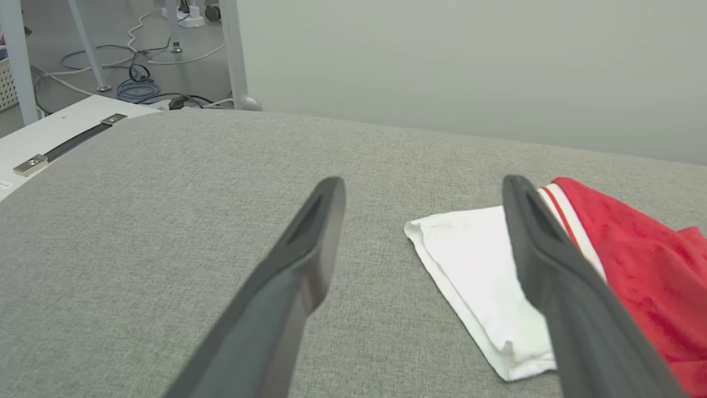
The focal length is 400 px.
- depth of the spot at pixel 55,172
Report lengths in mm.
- 377 mm
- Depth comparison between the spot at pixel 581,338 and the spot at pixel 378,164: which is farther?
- The spot at pixel 378,164
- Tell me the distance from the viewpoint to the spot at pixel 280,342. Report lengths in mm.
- 71 mm
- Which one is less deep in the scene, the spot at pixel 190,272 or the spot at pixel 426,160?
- The spot at pixel 190,272
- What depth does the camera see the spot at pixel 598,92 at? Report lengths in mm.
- 567 mm
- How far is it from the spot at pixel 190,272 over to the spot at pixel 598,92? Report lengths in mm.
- 604 mm
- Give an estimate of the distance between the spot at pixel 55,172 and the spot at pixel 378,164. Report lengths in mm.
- 282 mm
